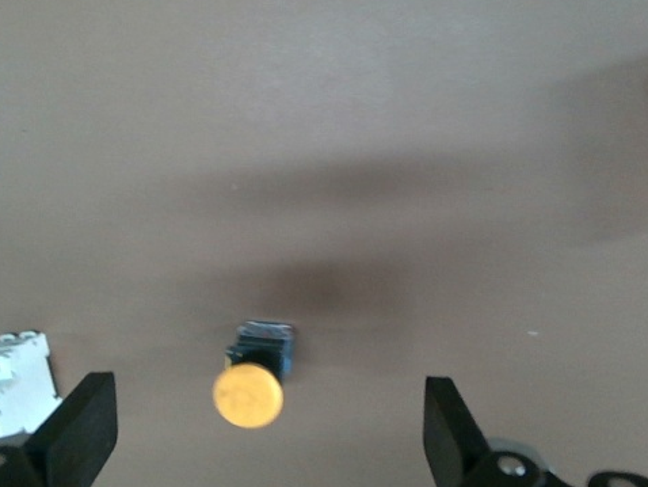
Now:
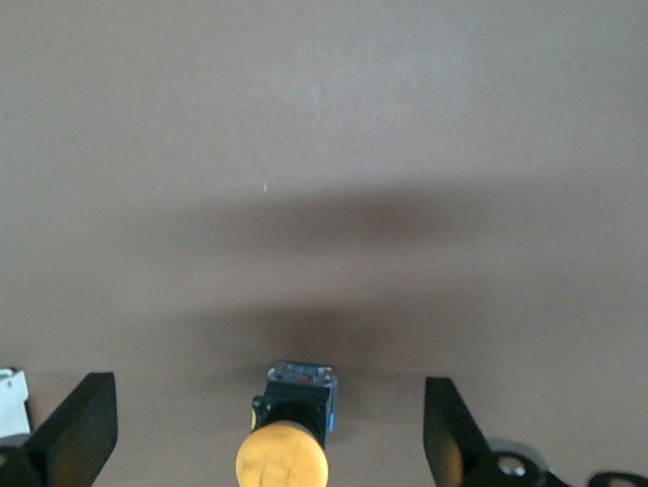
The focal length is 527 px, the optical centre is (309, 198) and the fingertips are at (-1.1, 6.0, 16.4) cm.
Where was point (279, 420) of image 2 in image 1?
[246, 362]
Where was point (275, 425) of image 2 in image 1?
[243, 365]
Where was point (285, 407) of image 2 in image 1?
[252, 354]
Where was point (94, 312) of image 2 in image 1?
[100, 284]
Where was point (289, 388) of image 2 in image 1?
[255, 340]
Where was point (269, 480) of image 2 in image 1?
[238, 403]
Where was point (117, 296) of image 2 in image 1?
[119, 270]
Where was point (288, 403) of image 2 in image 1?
[254, 351]
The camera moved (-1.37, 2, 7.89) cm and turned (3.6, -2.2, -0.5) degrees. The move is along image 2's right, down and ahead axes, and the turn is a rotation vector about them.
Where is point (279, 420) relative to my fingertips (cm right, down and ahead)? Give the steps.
Same point in image 1: (246, 362)
Lens distortion: small
Without the rotation = (246, 362) rotated by (-3.6, 2.2, 0.5) degrees = (264, 398)
Parallax in y = 398 - 420 = -22 px
Pixels from centre = 398 - 198 = 200 px
Depth = (focal length * move down - pixels from centre * move ahead) / parallax = (527 * 2 - 200 * 7.89) / (-22) = (1054 - 1578) / (-22) = -524 / (-22) = 23.8 cm
Right of the camera = (x - centre x) * depth / focal length = (279 - 309) * 23.8 / 527 = -1.4 cm
Down from the camera = (y - centre y) * depth / focal length = (420 - 198) * 23.8 / 527 = 10.0 cm
Offset = (right, down, depth) - fingertips = (-1.4, 10.0, 23.8) - (-1.1, 6.0, 16.4) = (-0.3, 4.0, 7.4) cm
Would the fingertips close on that exact spot? no
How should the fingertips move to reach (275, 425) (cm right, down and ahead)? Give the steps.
Same point in image 1: (243, 365)
Lens distortion: small
Without the rotation = (243, 365) rotated by (-3.6, 2.2, 0.5) degrees = (261, 401)
Parallax in y = 401 - 425 = -24 px
Pixels from centre = 401 - 198 = 203 px
Depth = (focal length * move down - pixels from centre * move ahead) / parallax = (527 * 2 - 203 * 7.89) / (-24) = (1054 - 1601.67) / (-24) = -547.67 / (-24) = 22.8 cm
Right of the camera = (x - centre x) * depth / focal length = (275 - 309) * 22.8 / 527 = -1.5 cm
Down from the camera = (y - centre y) * depth / focal length = (425 - 198) * 22.8 / 527 = 9.8 cm
Offset = (right, down, depth) - fingertips = (-1.5, 9.8, 22.8) - (-1.1, 6.0, 16.4) = (-0.4, 3.8, 6.4) cm
Would the fingertips close on that exact spot? no
